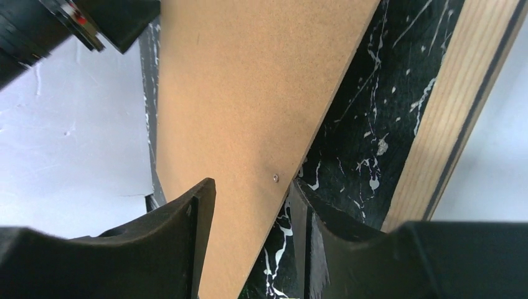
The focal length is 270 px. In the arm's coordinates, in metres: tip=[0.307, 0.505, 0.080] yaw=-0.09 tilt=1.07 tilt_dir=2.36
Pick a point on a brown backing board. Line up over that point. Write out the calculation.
Brown backing board: pixel (492, 18)
Going straight down, the gripper lands at: (321, 164)
Offset right in the image ~ 0.084 m
Offset up in the image ~ 0.076 m
Image right, in the arm's axes = (cos(yaw), sin(yaw)) = (cos(-0.09), sin(-0.09)) = (0.996, -0.090)
Image up, in the arm's axes = (-sin(yaw), cos(yaw)) = (0.090, 0.996)
Move = offset right * image right + offset up * image up = 0.084 * (0.996, -0.090) + 0.076 * (0.090, 0.996) = (0.091, 0.068) m
New position = tip + move = (0.307, 0.505) + (0.091, 0.068) = (0.398, 0.573) m
Distance to move = sqrt(0.091**2 + 0.068**2) = 0.114 m
Lined up before the move (within 0.02 m)? 0.114 >= 0.02, so no
